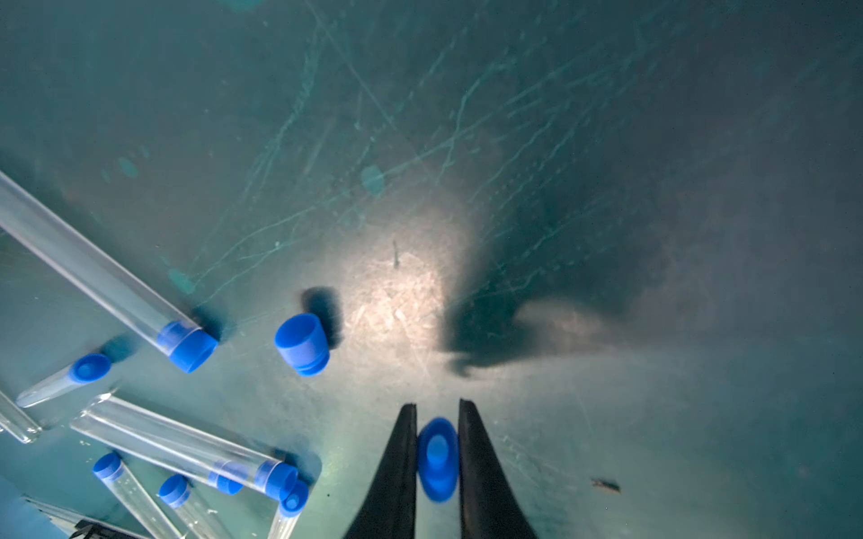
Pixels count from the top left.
the blue stopper at (301, 337) overall length ... 2.2cm
direct distance the blue stopper at (301, 337)–the tube at (73, 257) ... 11.8cm
